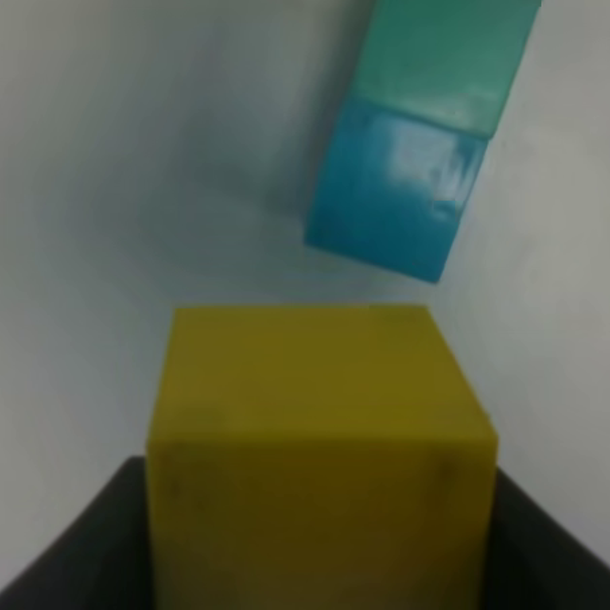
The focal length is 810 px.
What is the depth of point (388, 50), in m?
0.22
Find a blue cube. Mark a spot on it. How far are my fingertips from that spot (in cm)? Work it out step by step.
Where the fingertips would meet: at (312, 491), depth ≈ 12.4 cm
Blue cube: at (397, 178), depth ≈ 22.8 cm
Forward = object depth − fingertip depth = 22.8 − 12.4 = 10.4 cm
Right of the fingertips ≈ 2.7 cm
Down from the fingertips ≈ -6.2 cm
Distance = √(forward² + right² + down²) = √(10.4² + 2.7² + (-6.2)²) = 12.4 cm
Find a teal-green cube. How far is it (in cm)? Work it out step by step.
Location: (451, 23)
Edges: (375, 14), (519, 62)
Size in pixels = √((519 − 375)² + (62 − 14)²) = 152 px
True size ≈ 4.0 cm
Distance = focal length × true size ÷ size in pixels = 810 × 4.0 ÷ 152 = 21.3 cm
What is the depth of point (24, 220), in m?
0.27
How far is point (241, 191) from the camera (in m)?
0.27
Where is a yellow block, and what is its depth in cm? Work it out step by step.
Location: (323, 442)
Edges: (148, 457), (494, 457)
Size in pixels = 494 − 148 = 346 px
True size ≈ 4.2 cm
Distance = focal length × true size ÷ size in pixels = 810 × 4.2 ÷ 346 = 9.8 cm
